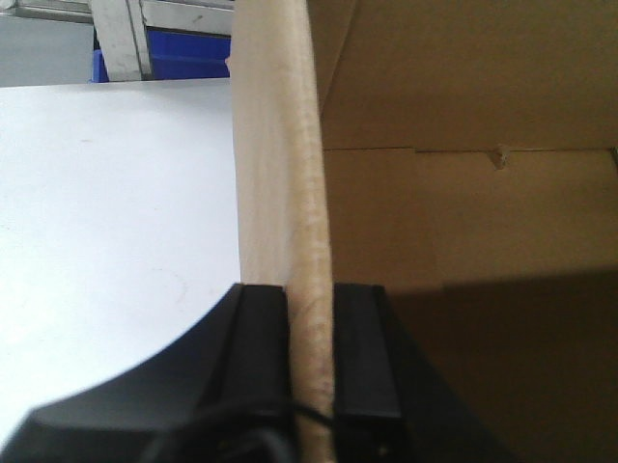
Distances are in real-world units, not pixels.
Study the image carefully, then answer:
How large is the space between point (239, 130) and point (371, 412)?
209 millimetres

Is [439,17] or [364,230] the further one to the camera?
[364,230]

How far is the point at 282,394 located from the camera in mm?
77

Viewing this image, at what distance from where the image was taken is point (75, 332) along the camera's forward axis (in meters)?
0.487

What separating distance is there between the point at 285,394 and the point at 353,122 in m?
0.283

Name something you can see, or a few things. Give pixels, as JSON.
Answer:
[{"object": "blue plastic bin", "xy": [187, 54]}]

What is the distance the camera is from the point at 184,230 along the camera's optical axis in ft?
1.857

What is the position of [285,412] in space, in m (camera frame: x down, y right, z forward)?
(0.032, -0.002, 0.074)

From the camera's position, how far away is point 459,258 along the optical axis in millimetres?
361

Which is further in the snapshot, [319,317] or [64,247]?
[64,247]

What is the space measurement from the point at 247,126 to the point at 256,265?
0.062 m

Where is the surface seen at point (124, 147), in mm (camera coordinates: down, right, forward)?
(-81, -226, 612)

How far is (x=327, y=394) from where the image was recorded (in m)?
0.078

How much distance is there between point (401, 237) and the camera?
36.4 cm

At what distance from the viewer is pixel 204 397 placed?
0.066m

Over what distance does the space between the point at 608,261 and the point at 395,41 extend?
0.877ft

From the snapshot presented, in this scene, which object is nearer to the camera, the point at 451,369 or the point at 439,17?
the point at 439,17

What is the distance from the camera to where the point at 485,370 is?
0.328 metres
